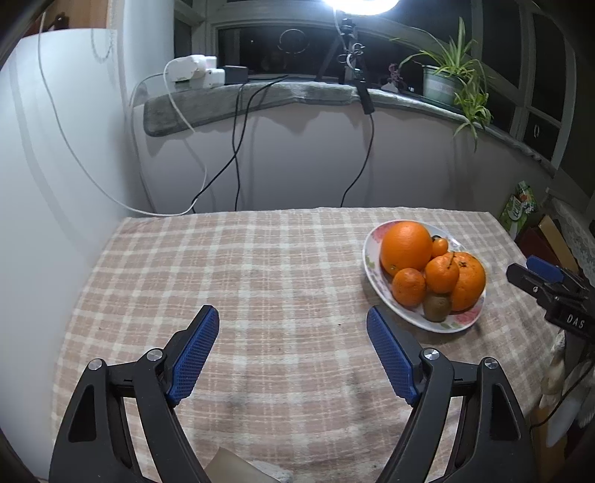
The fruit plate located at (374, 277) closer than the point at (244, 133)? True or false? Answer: True.
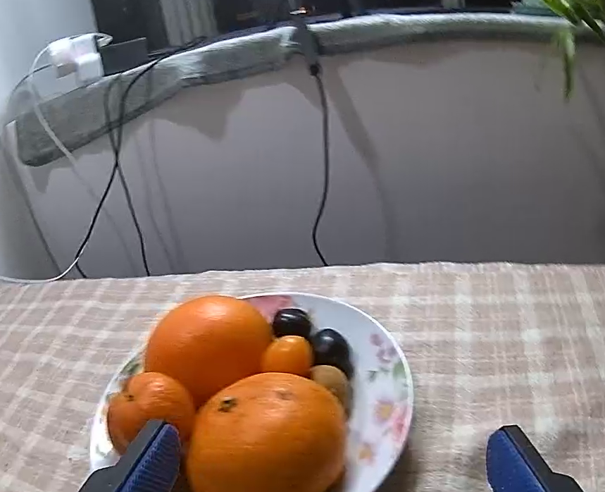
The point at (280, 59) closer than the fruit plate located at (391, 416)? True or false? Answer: False.
